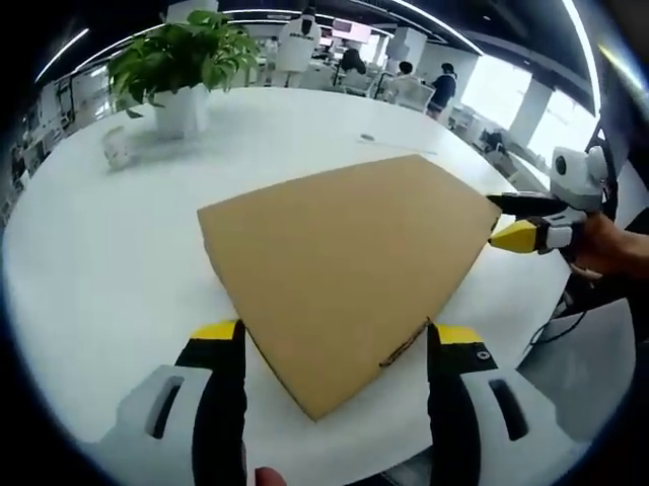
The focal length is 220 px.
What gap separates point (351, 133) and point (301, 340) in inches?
21.50

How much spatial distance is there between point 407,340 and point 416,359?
0.13 metres

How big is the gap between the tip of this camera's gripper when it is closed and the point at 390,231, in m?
0.07

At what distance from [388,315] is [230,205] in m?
0.13

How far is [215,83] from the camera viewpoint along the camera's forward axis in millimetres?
263

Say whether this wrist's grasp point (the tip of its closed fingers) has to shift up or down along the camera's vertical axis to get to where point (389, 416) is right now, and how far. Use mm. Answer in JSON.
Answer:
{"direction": "down", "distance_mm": 116}

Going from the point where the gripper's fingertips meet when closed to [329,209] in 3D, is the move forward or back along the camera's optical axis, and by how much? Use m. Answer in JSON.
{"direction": "forward", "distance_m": 0.032}

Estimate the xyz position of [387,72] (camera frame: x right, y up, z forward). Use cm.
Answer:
(93.6, 284.1, 285.6)

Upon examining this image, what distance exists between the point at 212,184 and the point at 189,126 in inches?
9.22

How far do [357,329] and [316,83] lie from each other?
10.750ft

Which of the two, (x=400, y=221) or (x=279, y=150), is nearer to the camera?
(x=400, y=221)

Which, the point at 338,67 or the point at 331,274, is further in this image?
the point at 338,67

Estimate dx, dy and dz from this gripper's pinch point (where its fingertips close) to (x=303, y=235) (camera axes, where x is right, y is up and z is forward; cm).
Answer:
(-1.6, 5.1, 1.0)

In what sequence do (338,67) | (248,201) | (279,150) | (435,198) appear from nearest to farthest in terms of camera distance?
(248,201) → (435,198) → (279,150) → (338,67)

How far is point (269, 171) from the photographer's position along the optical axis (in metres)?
0.34

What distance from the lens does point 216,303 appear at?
0.18 meters

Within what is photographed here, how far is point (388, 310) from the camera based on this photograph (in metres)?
0.11

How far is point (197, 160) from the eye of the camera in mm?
323

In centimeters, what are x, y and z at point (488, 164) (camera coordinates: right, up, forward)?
(70.2, 32.5, 75.5)

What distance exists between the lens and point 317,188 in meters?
0.17

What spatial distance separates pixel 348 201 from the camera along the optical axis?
167 mm

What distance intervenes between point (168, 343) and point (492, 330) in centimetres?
38.5

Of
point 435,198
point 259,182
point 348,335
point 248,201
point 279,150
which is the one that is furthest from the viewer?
point 279,150

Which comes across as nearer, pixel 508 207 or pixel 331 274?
pixel 331 274

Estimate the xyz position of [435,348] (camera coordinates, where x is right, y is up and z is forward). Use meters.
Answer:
(0.048, -0.054, 0.084)

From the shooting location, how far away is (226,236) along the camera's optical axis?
12.6 cm

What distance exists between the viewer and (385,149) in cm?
50.2
